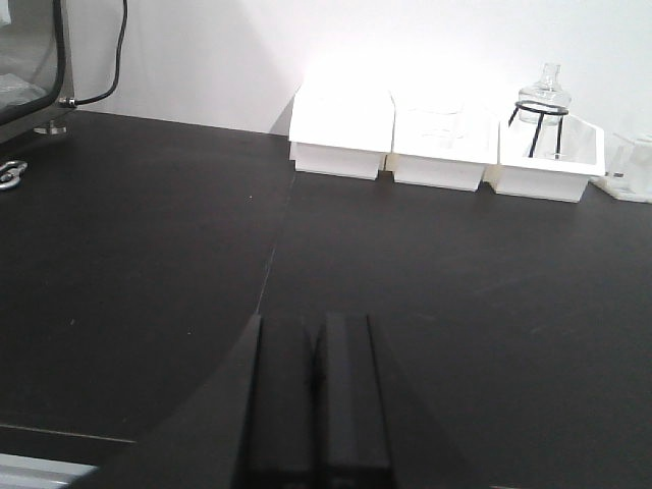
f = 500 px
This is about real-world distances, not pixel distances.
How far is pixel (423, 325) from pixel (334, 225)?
It's about 20.5cm.
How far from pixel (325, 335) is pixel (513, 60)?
The distance is about 92.6cm.
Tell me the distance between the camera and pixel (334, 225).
61.6cm or so.
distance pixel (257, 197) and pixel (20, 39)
I get 46.8cm.
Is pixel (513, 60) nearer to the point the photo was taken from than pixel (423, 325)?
Nope.
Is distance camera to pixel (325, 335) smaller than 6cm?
Nope.
